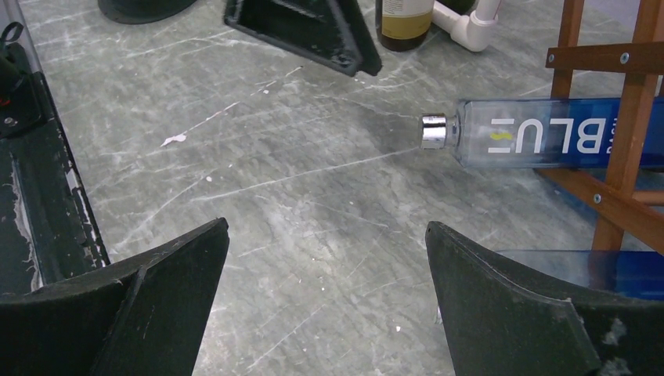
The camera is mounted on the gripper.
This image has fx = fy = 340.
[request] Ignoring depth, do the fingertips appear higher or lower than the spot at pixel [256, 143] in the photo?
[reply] lower
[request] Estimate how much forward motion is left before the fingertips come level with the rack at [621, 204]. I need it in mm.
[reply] about 65 mm
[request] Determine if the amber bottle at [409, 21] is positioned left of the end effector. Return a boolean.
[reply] false
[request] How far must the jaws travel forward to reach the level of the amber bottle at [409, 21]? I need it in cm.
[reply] about 35 cm
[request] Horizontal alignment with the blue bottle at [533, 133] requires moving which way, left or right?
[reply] right
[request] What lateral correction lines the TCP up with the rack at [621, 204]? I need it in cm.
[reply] 21 cm to the right
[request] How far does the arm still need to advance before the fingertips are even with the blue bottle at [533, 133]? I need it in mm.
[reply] about 138 mm
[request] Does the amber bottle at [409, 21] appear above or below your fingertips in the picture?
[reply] above
